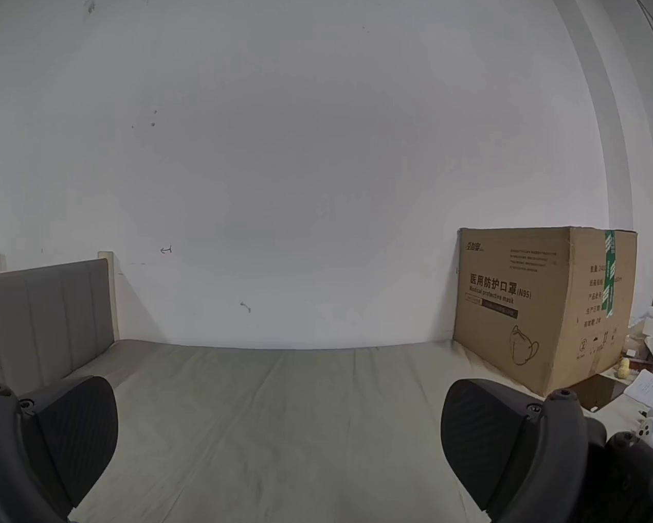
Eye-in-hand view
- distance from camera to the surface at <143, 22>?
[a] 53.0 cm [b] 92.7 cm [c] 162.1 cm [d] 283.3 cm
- b
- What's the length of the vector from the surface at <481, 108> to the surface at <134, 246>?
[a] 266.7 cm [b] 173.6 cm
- b
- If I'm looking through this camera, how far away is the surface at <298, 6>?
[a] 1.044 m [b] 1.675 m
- a
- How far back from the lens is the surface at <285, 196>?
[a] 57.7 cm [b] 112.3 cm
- b
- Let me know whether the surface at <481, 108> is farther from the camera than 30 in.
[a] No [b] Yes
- b
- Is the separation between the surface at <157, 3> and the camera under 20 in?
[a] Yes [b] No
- b
